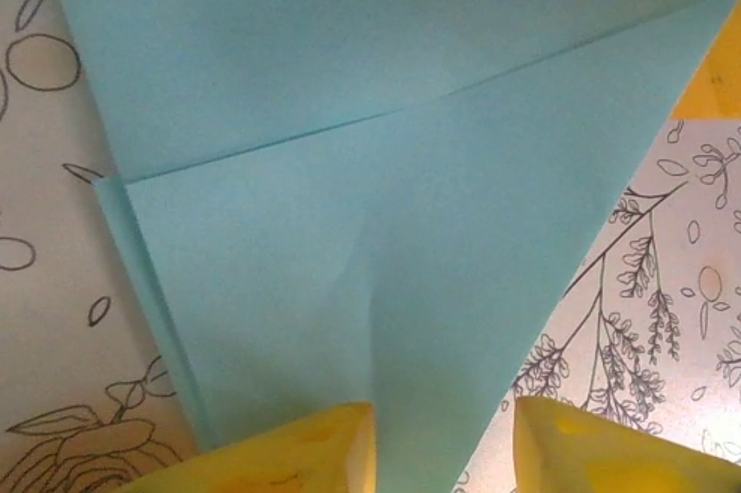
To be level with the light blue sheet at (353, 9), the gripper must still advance 31 mm.
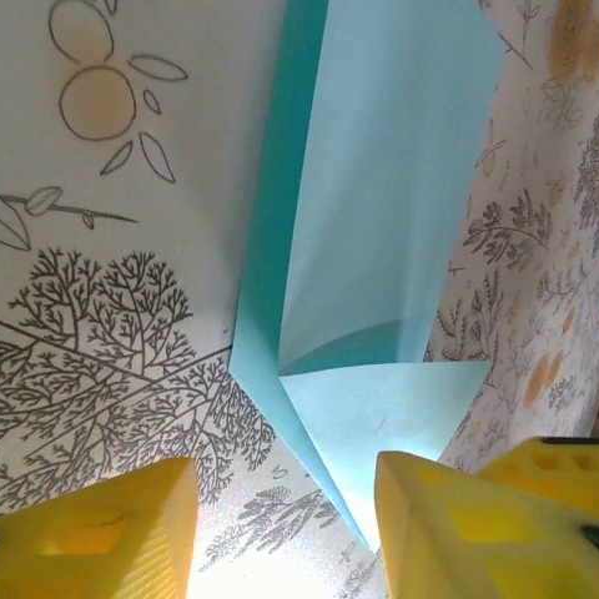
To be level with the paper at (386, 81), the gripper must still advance 66 mm.
